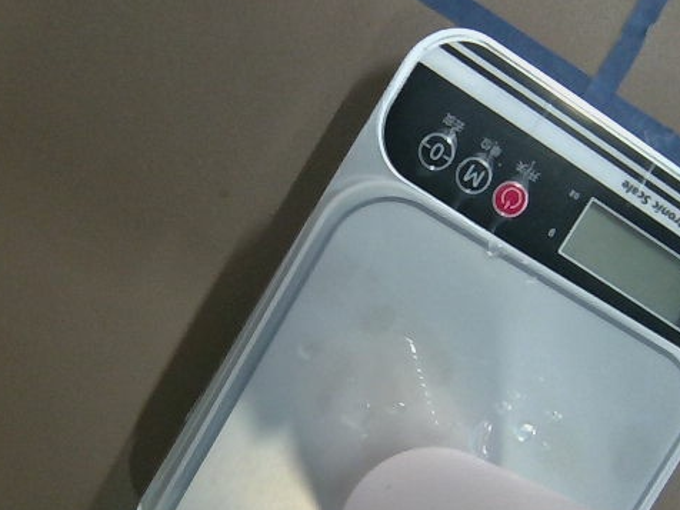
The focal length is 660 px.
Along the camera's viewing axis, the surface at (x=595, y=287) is 22.8cm out.
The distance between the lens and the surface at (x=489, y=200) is 21.9cm.
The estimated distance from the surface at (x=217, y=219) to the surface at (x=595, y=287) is 12.9cm.
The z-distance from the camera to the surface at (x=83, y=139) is 21.8cm.
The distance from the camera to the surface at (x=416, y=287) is 20.5cm.
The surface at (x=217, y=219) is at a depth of 22.7cm.
